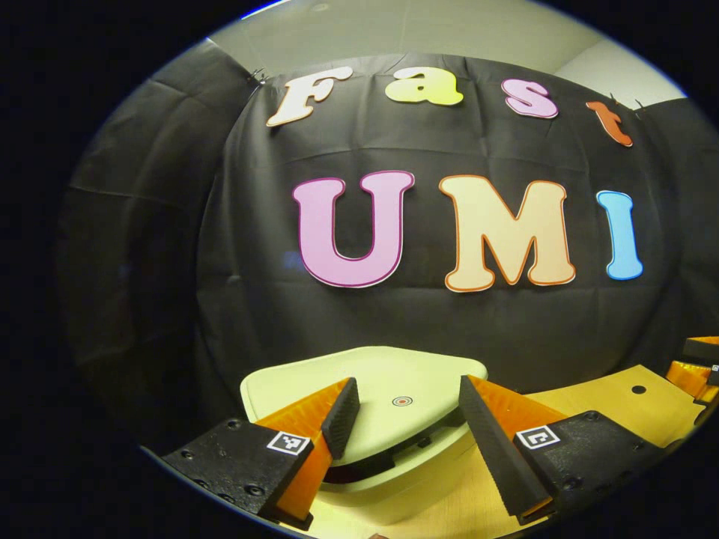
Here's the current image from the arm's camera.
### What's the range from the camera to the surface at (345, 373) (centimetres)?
Close to 21.5cm.

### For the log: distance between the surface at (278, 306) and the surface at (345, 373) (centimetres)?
roughly 41.4cm

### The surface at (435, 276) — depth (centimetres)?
50.1cm or so.

